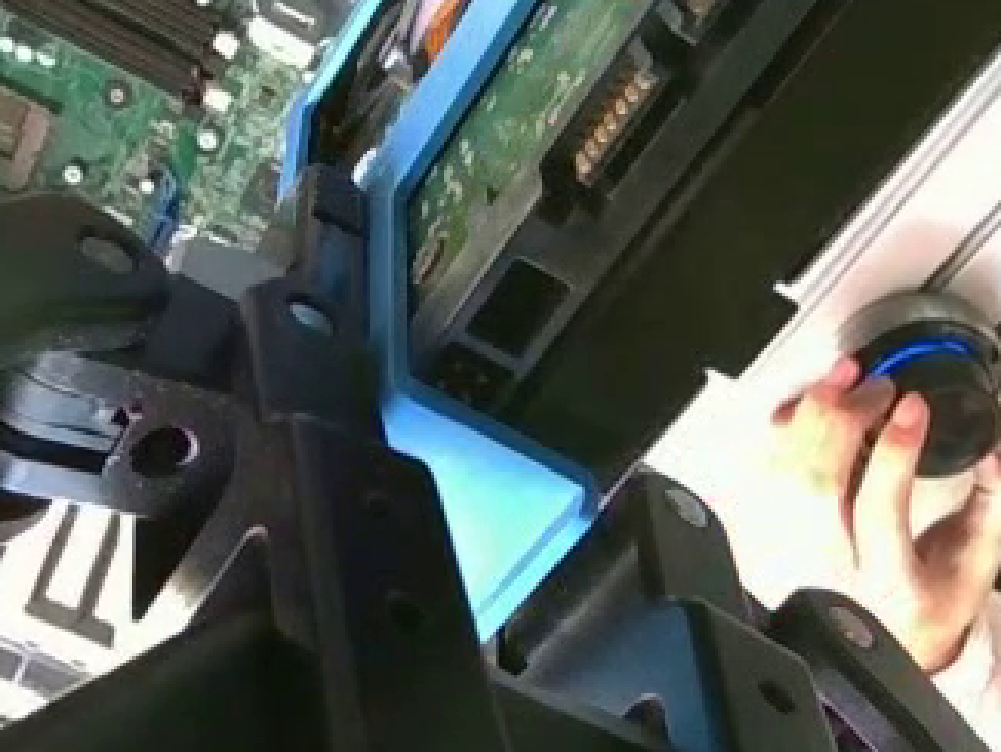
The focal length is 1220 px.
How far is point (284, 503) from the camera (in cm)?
9.1
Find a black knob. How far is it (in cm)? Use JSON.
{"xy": [931, 343], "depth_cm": 49.8}
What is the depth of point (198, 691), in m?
0.08
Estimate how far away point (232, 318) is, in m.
0.12
